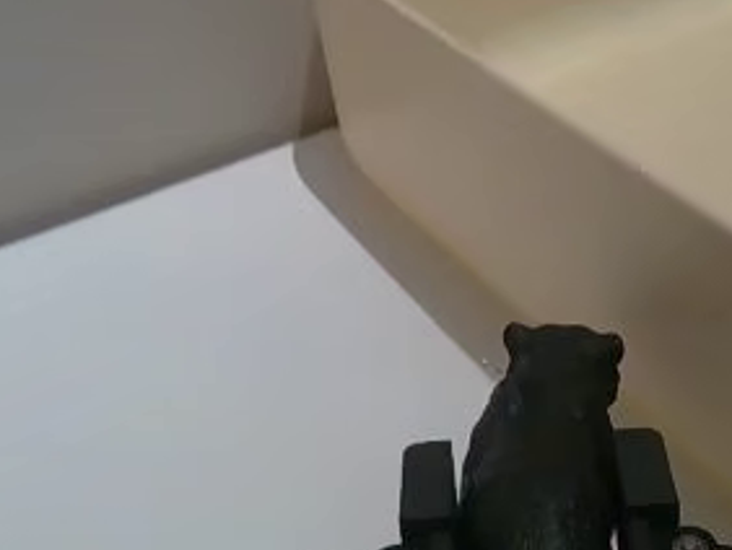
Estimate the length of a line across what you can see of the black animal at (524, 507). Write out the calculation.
Physical size: about 2.4 cm
Endpoints: (460, 507), (616, 507)
Apparent size = 616 - 460 = 156 px
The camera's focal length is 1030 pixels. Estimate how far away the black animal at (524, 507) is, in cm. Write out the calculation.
Depth = focal length * physical size / apparent size = 1030 * 2.4 / 156 = 15.8 cm
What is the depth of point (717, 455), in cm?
20.4
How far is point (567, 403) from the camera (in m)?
0.170
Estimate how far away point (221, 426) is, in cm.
23.7
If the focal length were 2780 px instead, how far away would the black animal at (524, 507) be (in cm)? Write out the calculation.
Depth = focal length * physical size / apparent size = 2780 * 2.4 / 156 = 42.8 cm
